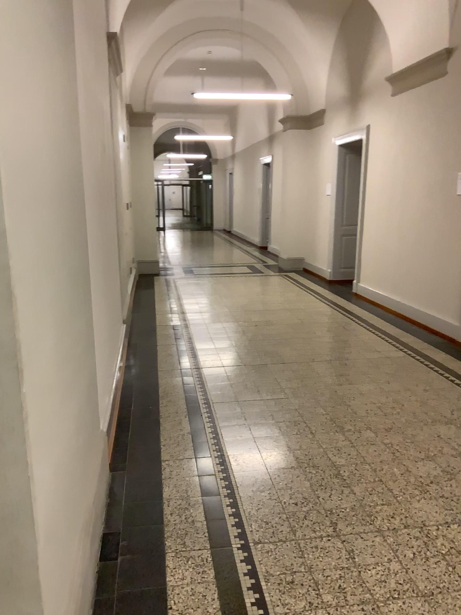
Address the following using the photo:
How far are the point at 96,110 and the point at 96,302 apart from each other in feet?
3.69

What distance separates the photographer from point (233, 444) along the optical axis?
3.21 m

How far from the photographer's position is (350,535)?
7.71ft

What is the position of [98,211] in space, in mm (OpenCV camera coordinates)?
(-801, -546, 3109)

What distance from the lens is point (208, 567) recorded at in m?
2.16

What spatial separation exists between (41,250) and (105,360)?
5.60ft

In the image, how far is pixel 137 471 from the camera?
289 cm

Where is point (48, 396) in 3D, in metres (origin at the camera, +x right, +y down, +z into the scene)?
(-0.53, 0.28, 1.48)

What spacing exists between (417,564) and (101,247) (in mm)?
2391

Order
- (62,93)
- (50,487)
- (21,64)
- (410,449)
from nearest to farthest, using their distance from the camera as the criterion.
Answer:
(21,64) → (50,487) → (62,93) → (410,449)

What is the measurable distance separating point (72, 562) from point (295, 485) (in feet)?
4.47

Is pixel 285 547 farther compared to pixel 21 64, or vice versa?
pixel 285 547

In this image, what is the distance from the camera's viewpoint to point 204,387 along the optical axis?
415cm

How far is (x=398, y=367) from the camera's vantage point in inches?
180

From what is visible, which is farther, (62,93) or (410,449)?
(410,449)

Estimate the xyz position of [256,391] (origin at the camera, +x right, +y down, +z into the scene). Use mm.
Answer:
(219, 725, 4062)

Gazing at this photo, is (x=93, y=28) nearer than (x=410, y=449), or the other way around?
(x=93, y=28)

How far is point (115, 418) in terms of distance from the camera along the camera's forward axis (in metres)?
3.57

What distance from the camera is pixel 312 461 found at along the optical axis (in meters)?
3.00

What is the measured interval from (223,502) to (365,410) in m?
1.51

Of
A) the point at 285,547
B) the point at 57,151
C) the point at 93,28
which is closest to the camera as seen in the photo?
the point at 57,151

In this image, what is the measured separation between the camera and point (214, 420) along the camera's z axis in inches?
139

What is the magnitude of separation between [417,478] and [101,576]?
174 cm
